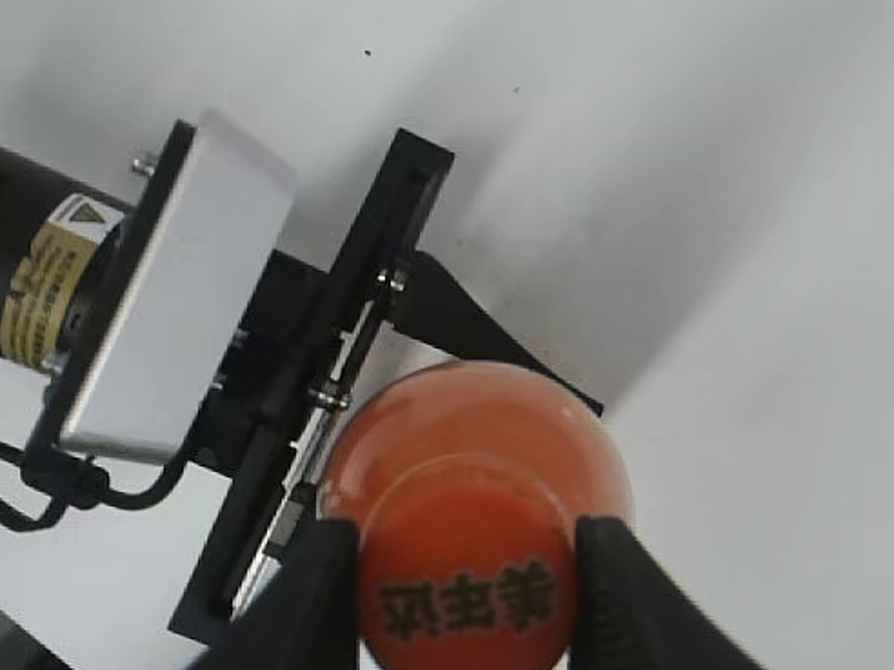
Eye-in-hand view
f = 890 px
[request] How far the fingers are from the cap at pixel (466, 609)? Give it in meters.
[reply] 0.008 m
